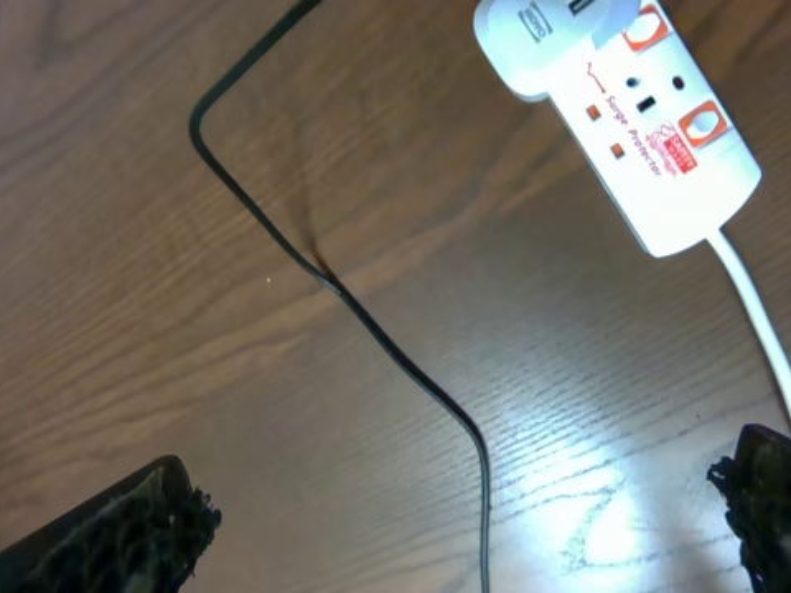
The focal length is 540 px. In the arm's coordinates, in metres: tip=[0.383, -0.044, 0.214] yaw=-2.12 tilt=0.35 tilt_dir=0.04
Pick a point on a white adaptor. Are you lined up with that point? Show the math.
White adaptor: pixel (623, 83)
Where the gripper would land: (522, 301)
Gap right in the picture ≈ 0.047 m
Gap up in the picture ≈ 0.112 m
Picture right, in the arm's axes = (cos(yaw), sin(yaw)) = (cos(-2.12), sin(-2.12)) = (-0.522, -0.853)
Picture up, in the arm's axes = (-sin(yaw), cos(yaw)) = (0.853, -0.522)
Move = gap right * picture right + gap up * picture up = 0.047 * (-0.522, -0.853) + 0.112 * (0.853, -0.522) = (0.071, -0.099) m
New position = tip + move = (0.383, -0.044) + (0.071, -0.099) = (0.454, -0.143) m
Distance to move = sqrt(0.071^2 + (-0.099)^2) = 0.122 m
Lined up (within 0.02 m)? 0.122 >= 0.02, so no
